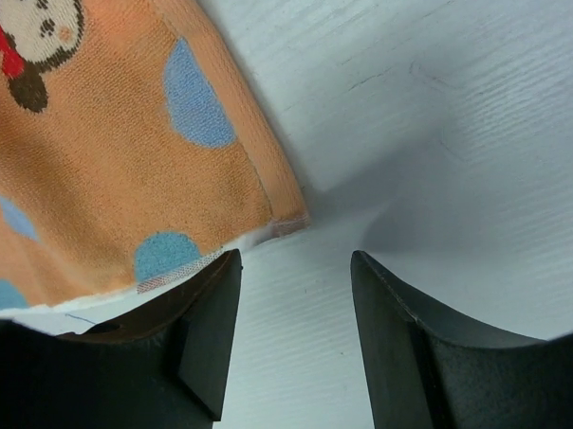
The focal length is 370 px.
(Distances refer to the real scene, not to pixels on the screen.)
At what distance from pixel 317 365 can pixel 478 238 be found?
10.8 cm

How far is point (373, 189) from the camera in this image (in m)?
0.14

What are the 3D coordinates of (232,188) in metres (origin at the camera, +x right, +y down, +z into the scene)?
(-0.022, -0.011, 0.155)

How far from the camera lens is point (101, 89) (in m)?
0.15

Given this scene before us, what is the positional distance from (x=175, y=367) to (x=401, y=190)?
10.3 cm

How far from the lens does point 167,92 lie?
0.14m

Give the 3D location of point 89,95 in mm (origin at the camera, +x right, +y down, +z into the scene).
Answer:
(-79, -48, 150)

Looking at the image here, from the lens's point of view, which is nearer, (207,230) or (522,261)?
(522,261)

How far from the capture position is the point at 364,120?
0.13 metres

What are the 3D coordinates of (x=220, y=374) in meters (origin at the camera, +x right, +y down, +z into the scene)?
(-0.020, 0.048, 0.112)

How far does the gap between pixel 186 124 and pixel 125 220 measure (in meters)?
0.06

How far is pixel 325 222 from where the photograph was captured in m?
0.16

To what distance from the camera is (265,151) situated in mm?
146

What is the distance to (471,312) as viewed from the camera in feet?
0.52

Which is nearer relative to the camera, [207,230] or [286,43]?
[286,43]

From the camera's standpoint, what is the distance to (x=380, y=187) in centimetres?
14.3

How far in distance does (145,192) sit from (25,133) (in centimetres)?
5.9

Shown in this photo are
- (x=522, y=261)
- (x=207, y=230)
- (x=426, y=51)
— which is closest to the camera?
(x=426, y=51)

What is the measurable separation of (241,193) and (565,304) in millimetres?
138

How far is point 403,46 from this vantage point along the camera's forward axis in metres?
0.12

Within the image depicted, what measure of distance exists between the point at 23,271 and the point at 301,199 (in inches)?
6.83

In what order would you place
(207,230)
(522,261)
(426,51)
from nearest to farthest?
(426,51) → (522,261) → (207,230)

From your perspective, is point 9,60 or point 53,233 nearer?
point 9,60
